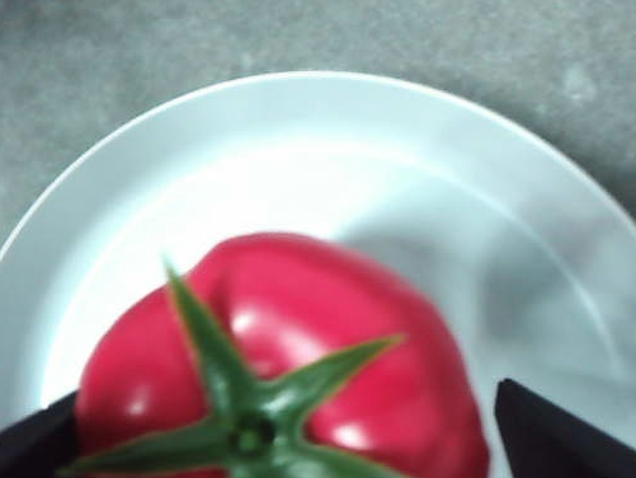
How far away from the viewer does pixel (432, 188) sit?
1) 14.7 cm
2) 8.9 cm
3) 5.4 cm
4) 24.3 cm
1
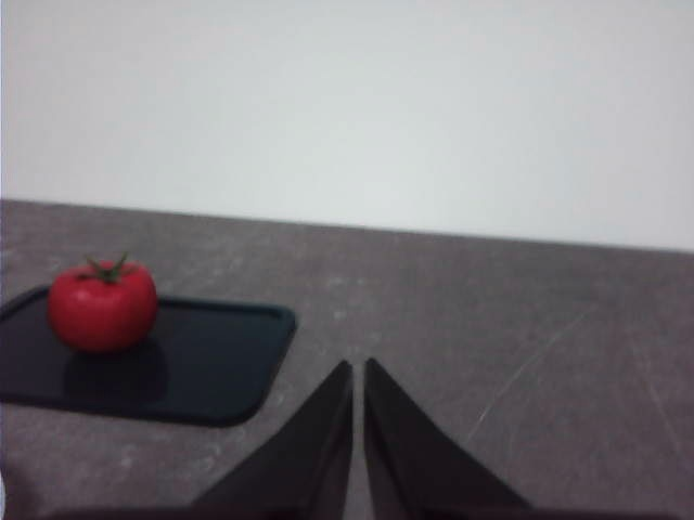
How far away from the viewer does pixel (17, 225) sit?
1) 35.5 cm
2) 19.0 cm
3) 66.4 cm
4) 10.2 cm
3
